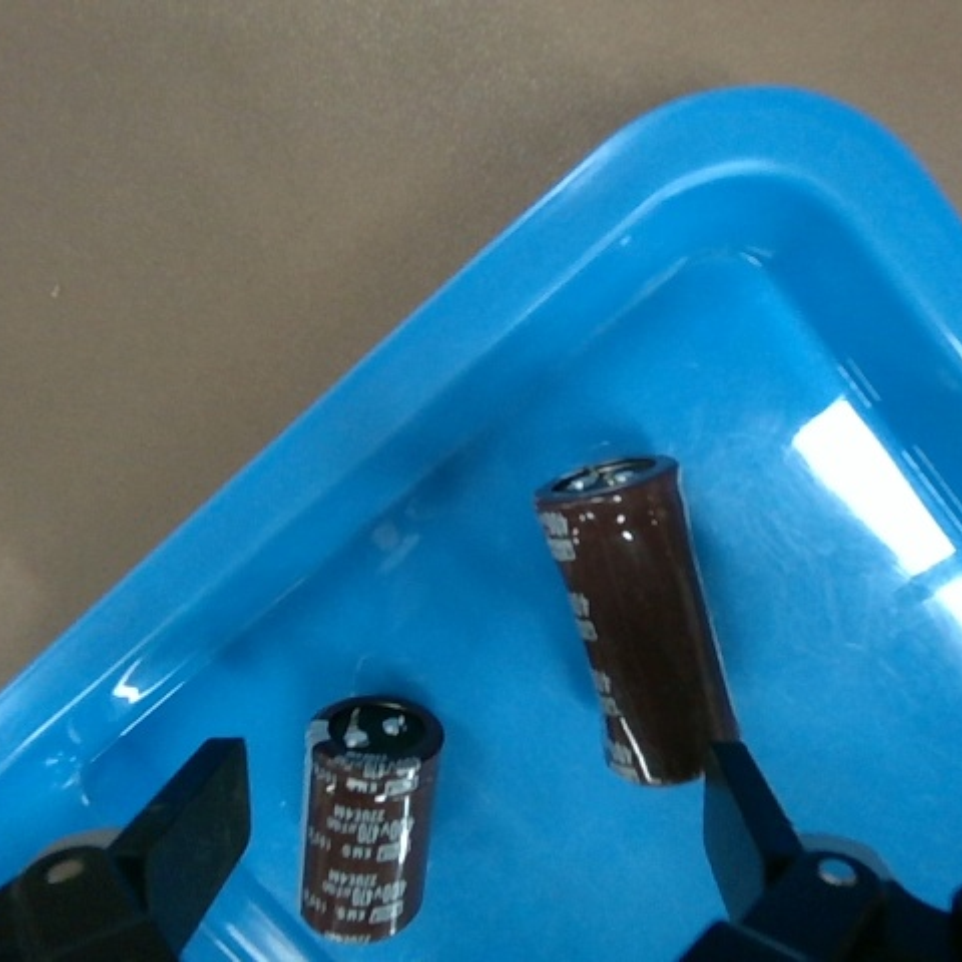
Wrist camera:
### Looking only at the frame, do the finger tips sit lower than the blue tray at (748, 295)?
yes

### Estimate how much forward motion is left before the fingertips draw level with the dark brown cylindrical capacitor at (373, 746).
0.006 meters

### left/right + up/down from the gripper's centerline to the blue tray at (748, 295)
0.056 meters right and 0.102 meters up

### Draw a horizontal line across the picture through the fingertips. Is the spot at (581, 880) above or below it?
below

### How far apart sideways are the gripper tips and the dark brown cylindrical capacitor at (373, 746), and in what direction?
0.023 meters left

